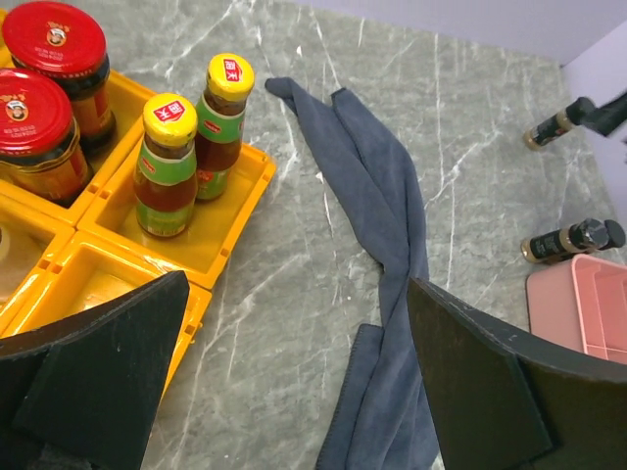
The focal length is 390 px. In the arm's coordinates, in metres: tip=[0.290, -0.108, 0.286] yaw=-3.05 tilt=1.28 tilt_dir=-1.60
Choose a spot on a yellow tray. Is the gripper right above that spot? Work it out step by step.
Yellow tray: pixel (199, 252)
Where the gripper would land: (206, 345)
Error right in the image ~ -0.019 m
Error up in the image ~ 0.094 m
Image right, in the arm's axes = (cos(yaw), sin(yaw)) = (cos(-3.05), sin(-3.05)) = (-0.996, -0.091)
Image up, in the arm's axes = (-sin(yaw), cos(yaw)) = (0.091, -0.996)
Move = error right * image right + error up * image up = -0.019 * (-0.996, -0.091) + 0.094 * (0.091, -0.996) = (0.027, -0.092) m
New position = tip + move = (0.290, -0.108) + (0.027, -0.092) = (0.317, -0.200) m
Distance to move = sqrt(0.027**2 + (-0.092)**2) = 0.096 m
Lined up (within 0.02 m)? 0.096 >= 0.02, so no
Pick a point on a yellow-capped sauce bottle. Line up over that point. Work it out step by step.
Yellow-capped sauce bottle: pixel (167, 183)
Where the gripper would land: (206, 345)
Error right in the image ~ -0.058 m
Error up in the image ~ 0.103 m
Image right, in the arm's axes = (cos(yaw), sin(yaw)) = (cos(-3.05), sin(-3.05)) = (-0.996, -0.091)
Image up, in the arm's axes = (-sin(yaw), cos(yaw)) = (0.091, -0.996)
Move = error right * image right + error up * image up = -0.058 * (-0.996, -0.091) + 0.103 * (0.091, -0.996) = (0.067, -0.097) m
New position = tip + move = (0.290, -0.108) + (0.067, -0.097) = (0.357, -0.205) m
Distance to move = sqrt(0.067**2 + (-0.097)**2) = 0.118 m
Lined up before moving (within 0.02 m)? 0.118 >= 0.02, so no
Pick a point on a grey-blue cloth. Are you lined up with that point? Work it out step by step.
Grey-blue cloth: pixel (382, 425)
Where the gripper would land: (206, 345)
Error right in the image ~ 0.190 m
Error up in the image ~ -0.076 m
Image right, in the arm's axes = (cos(yaw), sin(yaw)) = (cos(-3.05), sin(-3.05)) = (-0.996, -0.091)
Image up, in the arm's axes = (-sin(yaw), cos(yaw)) = (0.091, -0.996)
Move = error right * image right + error up * image up = 0.190 * (-0.996, -0.091) + (-0.076) * (0.091, -0.996) = (-0.196, 0.058) m
New position = tip + move = (0.290, -0.108) + (-0.196, 0.058) = (0.094, -0.050) m
Distance to move = sqrt((-0.196)**2 + 0.058**2) = 0.204 m
Lined up (within 0.02 m)? 0.204 >= 0.02, so no
